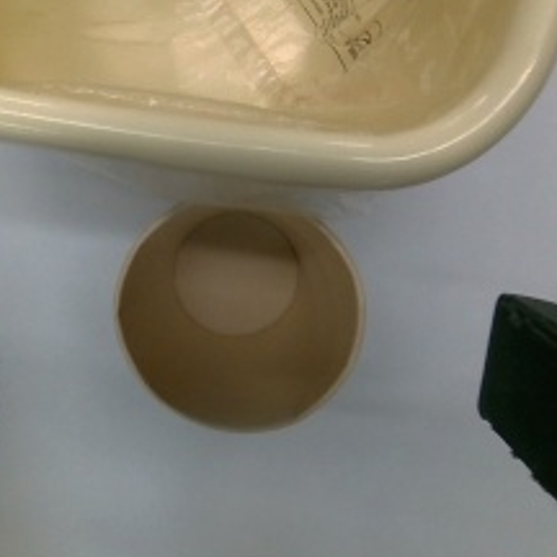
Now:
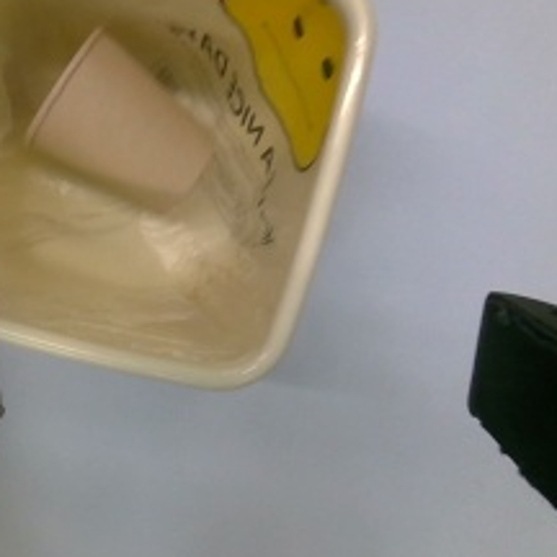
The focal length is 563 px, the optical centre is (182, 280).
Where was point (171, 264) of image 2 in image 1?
[236, 100]
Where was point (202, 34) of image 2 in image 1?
out of view
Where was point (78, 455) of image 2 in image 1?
[119, 398]
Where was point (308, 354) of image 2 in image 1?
[452, 226]
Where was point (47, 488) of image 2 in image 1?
[79, 448]
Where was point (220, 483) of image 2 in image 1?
[326, 428]
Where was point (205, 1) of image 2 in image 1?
out of view
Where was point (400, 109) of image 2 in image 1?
out of view
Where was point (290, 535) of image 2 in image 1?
[433, 498]
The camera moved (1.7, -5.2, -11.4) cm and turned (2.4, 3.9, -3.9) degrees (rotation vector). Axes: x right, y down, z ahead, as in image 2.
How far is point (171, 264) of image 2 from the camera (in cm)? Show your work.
Same point in image 1: (236, 100)
Lens distortion: small
Corrected for the turn = (236, 100) rotated by (-2.4, -3.9, 3.9) degrees = (208, 129)
Disparity in y = 129 - 264 = -135 px
Pixels from centre = 129 - 280 = -151 px
Depth = (focal length × move down - pixels from centre × move ahead) / disparity = (563 × (-5.2) - (-151) × (-11.4)) / (-135) = (-2927.6 - 1721.4) / (-135) = -4649 / (-135) = 34.4 cm
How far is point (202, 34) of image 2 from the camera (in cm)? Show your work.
Same point in image 1: out of view, so can't triangulate
Depth by eye ≈ 28.4 cm
